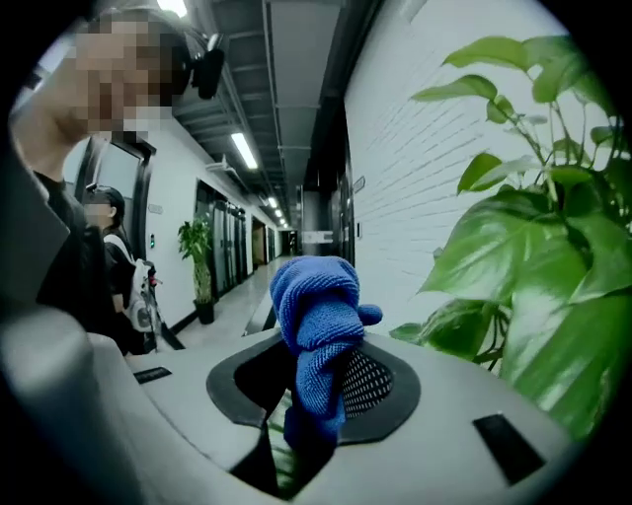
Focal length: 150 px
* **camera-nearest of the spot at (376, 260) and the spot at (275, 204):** spot at (376, 260)
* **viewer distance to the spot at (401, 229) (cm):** 93
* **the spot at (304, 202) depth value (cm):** 342
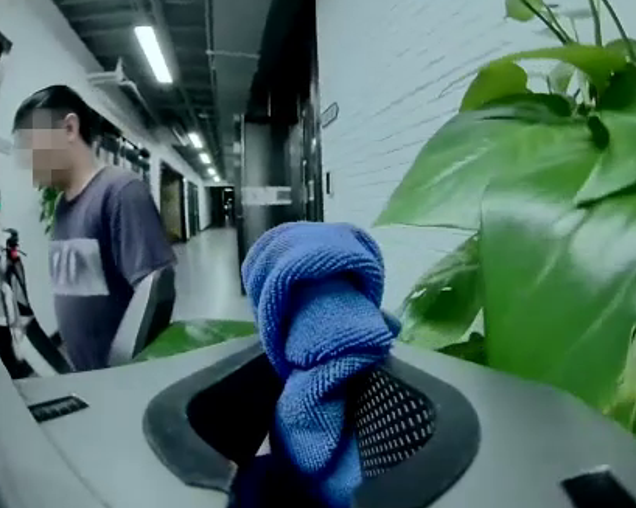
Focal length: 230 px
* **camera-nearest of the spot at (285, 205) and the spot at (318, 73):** spot at (318, 73)
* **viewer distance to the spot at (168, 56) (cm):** 215
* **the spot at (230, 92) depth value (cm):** 297
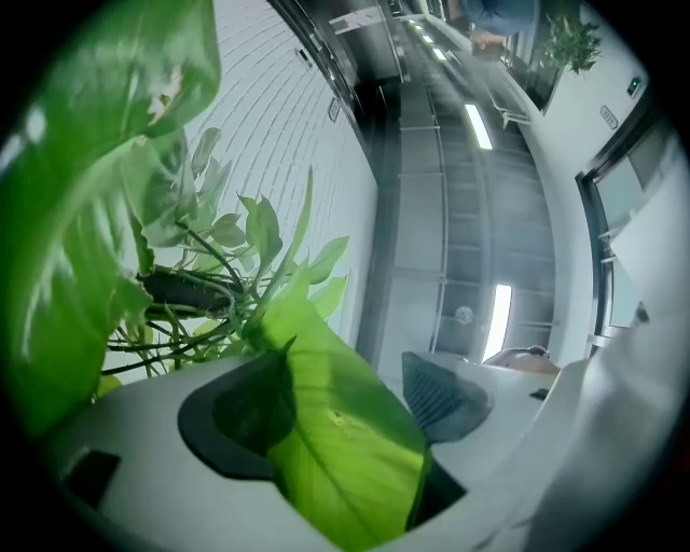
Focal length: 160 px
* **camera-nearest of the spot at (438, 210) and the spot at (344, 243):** spot at (344, 243)
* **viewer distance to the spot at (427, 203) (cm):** 179
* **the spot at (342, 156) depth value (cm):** 125
